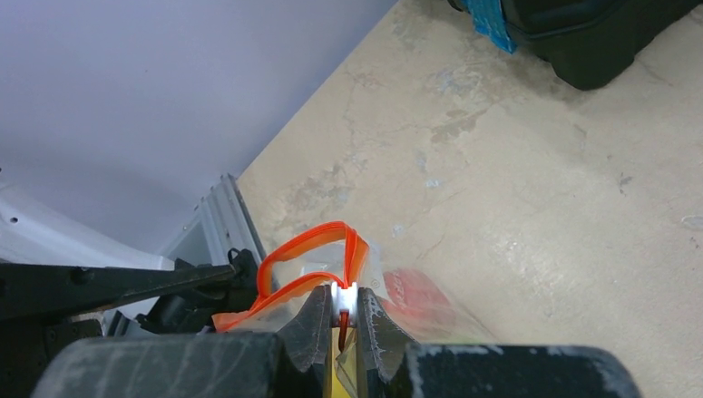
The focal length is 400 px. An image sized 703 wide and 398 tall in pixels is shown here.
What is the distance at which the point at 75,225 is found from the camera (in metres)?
0.419

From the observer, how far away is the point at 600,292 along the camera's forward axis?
0.326 m

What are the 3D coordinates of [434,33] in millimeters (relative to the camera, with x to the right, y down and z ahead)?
(121, -243, 577)

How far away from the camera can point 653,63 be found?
375mm

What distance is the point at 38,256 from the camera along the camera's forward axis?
1.268ft

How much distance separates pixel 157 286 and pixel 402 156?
0.372 metres

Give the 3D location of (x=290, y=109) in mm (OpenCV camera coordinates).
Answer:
(-112, -165, 724)

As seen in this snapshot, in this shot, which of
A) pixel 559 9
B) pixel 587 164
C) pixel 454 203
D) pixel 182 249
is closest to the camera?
pixel 559 9

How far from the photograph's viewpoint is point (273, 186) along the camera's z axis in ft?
2.170

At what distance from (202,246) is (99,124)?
25.6 centimetres

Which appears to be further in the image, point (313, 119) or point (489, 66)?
point (313, 119)

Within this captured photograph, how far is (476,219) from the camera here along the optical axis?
41.9cm

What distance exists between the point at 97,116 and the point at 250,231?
0.949 feet

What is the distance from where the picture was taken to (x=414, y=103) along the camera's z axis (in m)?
0.543

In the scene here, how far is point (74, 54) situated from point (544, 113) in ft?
1.996

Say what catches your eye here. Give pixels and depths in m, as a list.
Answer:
- white slider [345, 291]: 0.140 m

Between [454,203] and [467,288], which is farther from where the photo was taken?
[454,203]

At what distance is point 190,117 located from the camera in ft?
2.150
